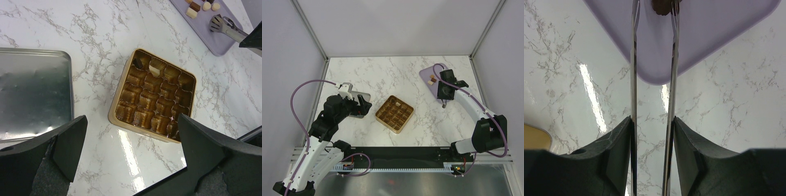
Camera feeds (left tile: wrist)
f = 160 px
**Would lining up on the dark chocolate @ (x=138, y=63) mean heading right? Answer yes or no.**
yes

**do i go right to grab the silver metal lid @ (x=32, y=94)? Answer yes or no.**
no

**What's the approach distance from the fingertips to the silver metal lid @ (x=32, y=94)?**
about 13.3 centimeters

**How far must the end effector move forward until its tips are level with the dark chocolate @ (x=138, y=63)?**
about 23.4 centimeters

